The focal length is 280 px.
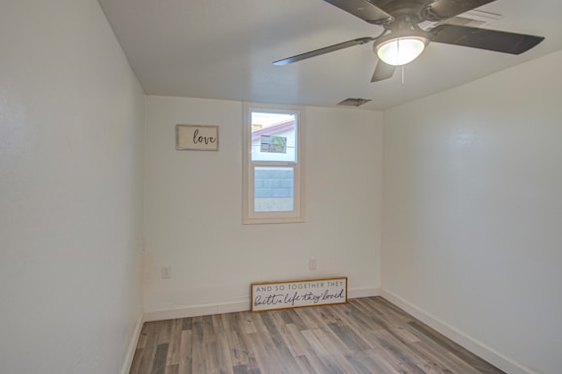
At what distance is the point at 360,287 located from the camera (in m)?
3.40

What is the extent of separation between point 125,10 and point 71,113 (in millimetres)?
692

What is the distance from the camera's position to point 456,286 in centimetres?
249

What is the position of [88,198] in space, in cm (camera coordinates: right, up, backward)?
(-85, -5, -118)

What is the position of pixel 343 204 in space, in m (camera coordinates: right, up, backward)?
(0.74, -0.21, -3.34)

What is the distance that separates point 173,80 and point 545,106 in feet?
8.87

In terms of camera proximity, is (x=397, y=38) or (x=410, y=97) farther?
(x=410, y=97)

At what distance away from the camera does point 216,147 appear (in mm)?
2892

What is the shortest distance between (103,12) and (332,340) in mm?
2821

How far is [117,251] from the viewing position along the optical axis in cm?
169

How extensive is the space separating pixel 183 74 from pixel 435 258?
278cm

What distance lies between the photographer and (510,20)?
1.47 meters

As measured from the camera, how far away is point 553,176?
185 centimetres

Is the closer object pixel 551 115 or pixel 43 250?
pixel 43 250

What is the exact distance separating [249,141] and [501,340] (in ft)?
8.95

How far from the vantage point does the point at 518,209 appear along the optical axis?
2.05 m

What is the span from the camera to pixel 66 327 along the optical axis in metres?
0.97

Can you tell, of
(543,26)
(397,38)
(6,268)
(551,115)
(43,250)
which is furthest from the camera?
(551,115)

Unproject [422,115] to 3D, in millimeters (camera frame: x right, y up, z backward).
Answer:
(1415, 713, -2851)

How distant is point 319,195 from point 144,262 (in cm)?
200

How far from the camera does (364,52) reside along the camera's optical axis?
1832 millimetres

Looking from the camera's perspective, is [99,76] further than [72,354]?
Yes

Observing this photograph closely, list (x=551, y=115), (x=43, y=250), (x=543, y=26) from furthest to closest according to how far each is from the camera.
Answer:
1. (x=551, y=115)
2. (x=543, y=26)
3. (x=43, y=250)
